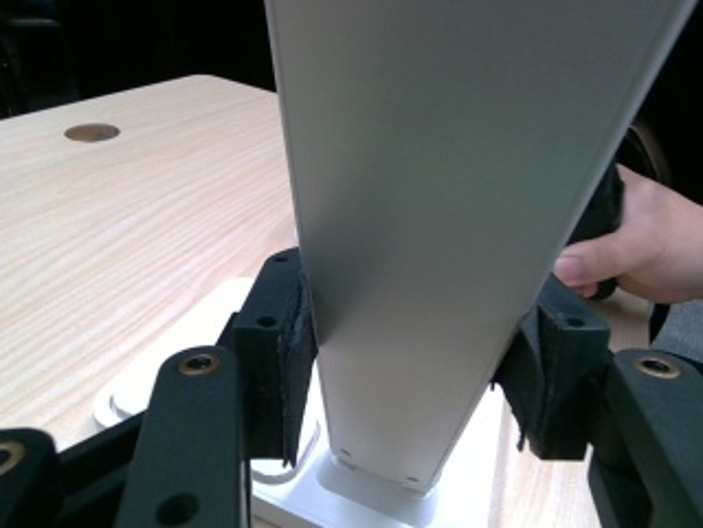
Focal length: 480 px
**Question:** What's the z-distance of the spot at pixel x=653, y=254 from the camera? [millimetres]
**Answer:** 242 mm.

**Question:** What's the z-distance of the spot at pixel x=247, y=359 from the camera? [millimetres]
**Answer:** 77 mm.

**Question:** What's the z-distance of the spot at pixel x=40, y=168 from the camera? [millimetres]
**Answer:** 404 mm.

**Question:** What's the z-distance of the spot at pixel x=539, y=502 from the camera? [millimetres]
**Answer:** 206 mm.

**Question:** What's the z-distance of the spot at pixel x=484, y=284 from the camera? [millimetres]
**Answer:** 75 mm.

